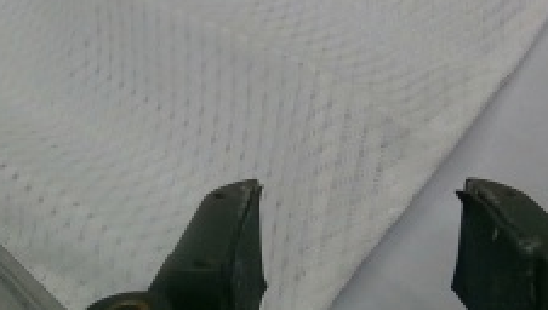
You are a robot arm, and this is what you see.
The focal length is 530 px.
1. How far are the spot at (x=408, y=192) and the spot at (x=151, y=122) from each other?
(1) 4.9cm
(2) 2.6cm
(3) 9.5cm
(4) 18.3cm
(3)
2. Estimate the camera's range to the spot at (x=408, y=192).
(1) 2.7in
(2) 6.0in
(2)
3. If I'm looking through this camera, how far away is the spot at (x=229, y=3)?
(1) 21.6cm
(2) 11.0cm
(1)
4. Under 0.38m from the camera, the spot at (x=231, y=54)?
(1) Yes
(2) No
(1)
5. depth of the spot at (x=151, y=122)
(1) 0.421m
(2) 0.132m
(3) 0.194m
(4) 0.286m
(3)
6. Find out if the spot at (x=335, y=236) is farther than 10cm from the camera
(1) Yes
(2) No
(1)
